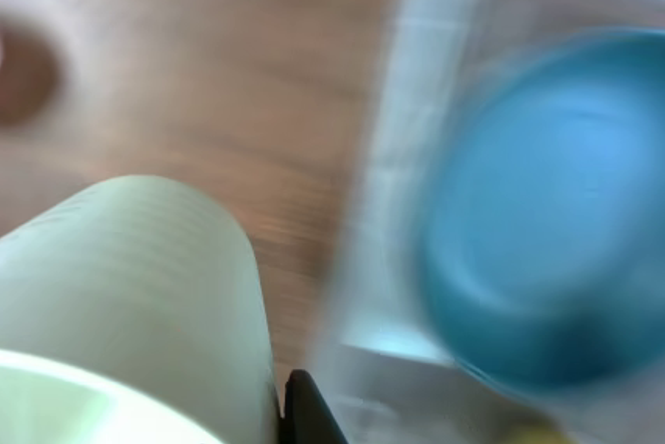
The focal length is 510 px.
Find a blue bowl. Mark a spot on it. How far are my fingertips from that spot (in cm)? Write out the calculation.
Where the fingertips would meet: pixel (276, 393), depth: about 9.5 cm
Blue bowl: pixel (597, 204), depth: about 30.2 cm
Ahead = object depth - fingertip depth = 30.2 - 9.5 = 20.7 cm
Right of the fingertips: about 19.1 cm
Down from the fingertips: about -4.0 cm
Distance = sqrt(ahead^2 + right^2 + down^2) = sqrt(20.7^2 + 19.1^2 + (-4.0)^2) = 28.4 cm
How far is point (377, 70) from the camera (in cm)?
30.4
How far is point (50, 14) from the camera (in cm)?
29.1
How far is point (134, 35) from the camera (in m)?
0.295
